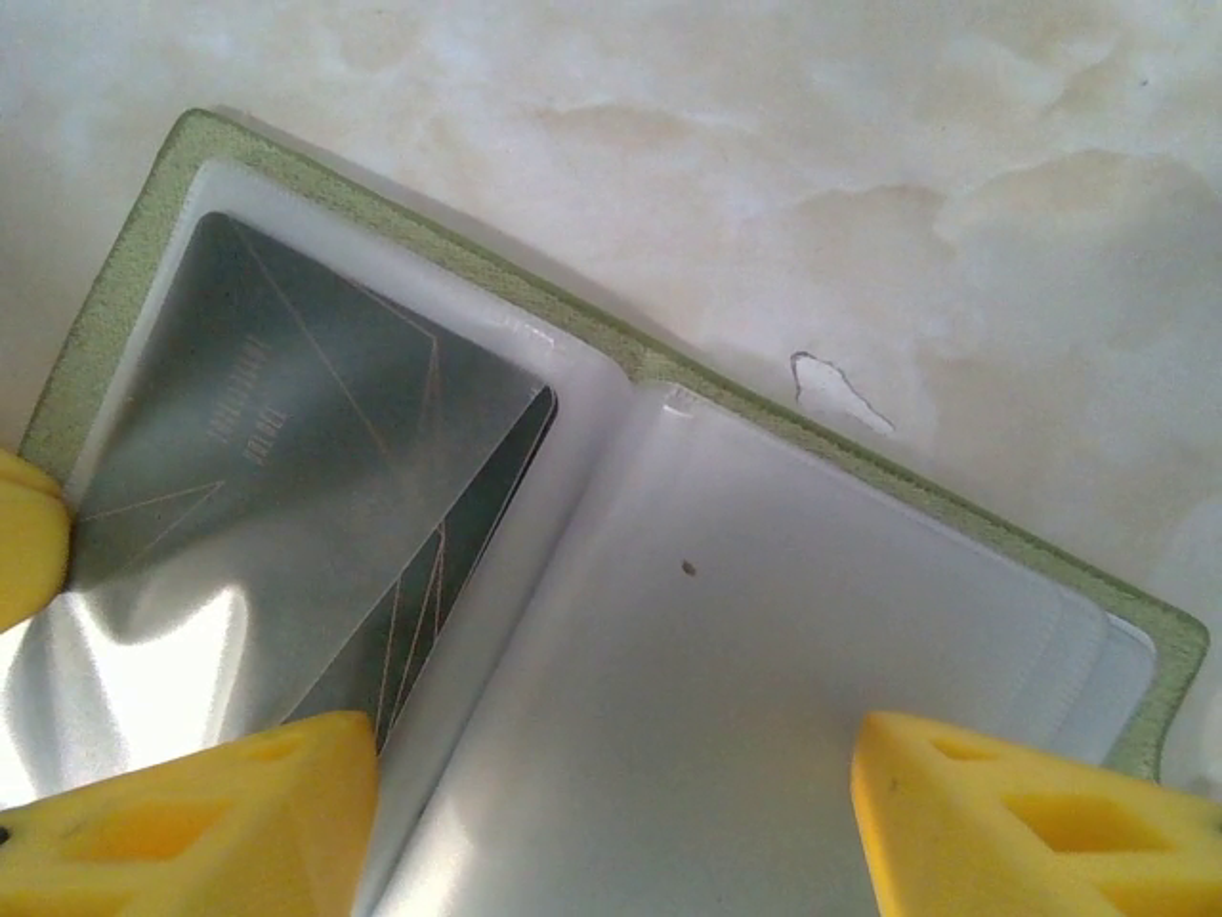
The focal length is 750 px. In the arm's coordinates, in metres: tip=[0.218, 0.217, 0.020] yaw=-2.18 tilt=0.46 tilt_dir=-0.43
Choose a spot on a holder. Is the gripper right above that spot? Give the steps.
Holder: pixel (802, 612)
Going straight down, the gripper lands at: (620, 730)
Gap right in the picture ≈ 0.024 m
Gap up in the picture ≈ 0.016 m
Picture right, in the arm's axes = (cos(yaw), sin(yaw)) = (cos(-2.18), sin(-2.18)) = (-0.572, -0.820)
Picture up, in the arm's axes = (-sin(yaw), cos(yaw)) = (0.820, -0.572)
Move = gap right × picture right + gap up × picture up = 0.024 × (-0.572, -0.820) + 0.016 × (0.820, -0.572) = (-0.001, -0.029) m
Target = tip + move = (0.218, 0.217) + (-0.001, -0.029) = (0.217, 0.188) m
Distance to move = √((-0.001)² + (-0.029)²) = 0.029 m
Lined up (within 0.02 m)? 0.029 ≥ 0.02, so no
